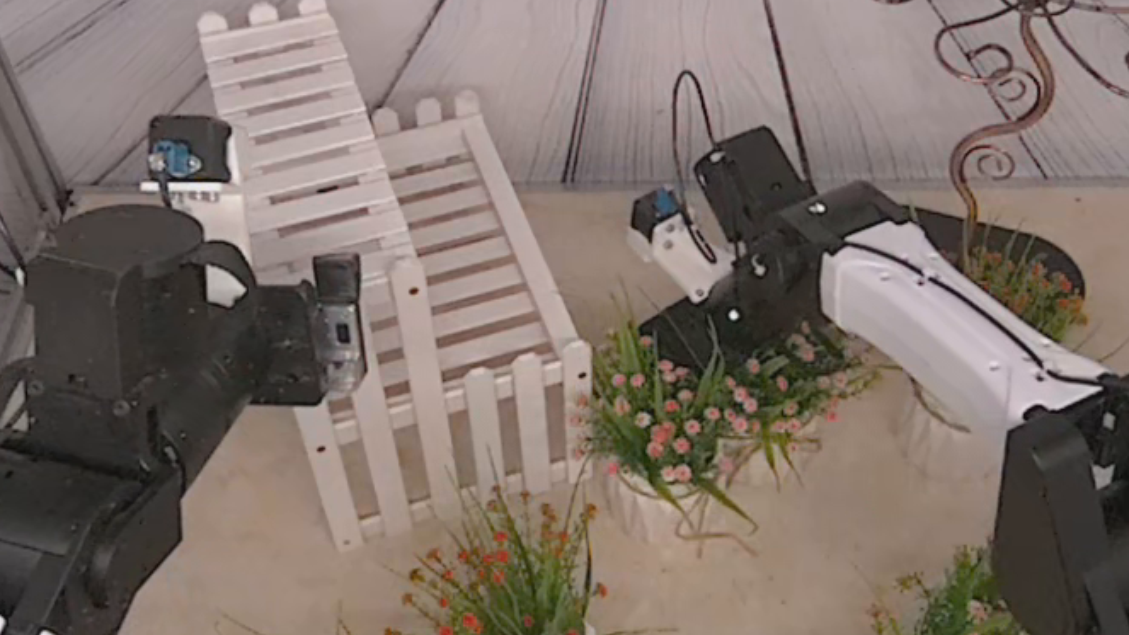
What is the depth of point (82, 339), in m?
0.49
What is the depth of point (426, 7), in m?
1.12
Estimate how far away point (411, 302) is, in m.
0.81
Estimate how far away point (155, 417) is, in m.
0.53
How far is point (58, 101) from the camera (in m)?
1.19
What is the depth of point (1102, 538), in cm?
62.4
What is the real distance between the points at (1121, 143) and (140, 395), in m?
1.03
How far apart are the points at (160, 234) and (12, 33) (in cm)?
73.4
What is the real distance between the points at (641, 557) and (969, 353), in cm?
38.1
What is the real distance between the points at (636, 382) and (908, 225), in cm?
23.2
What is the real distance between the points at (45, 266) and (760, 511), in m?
0.65
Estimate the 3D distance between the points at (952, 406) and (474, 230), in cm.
45.4
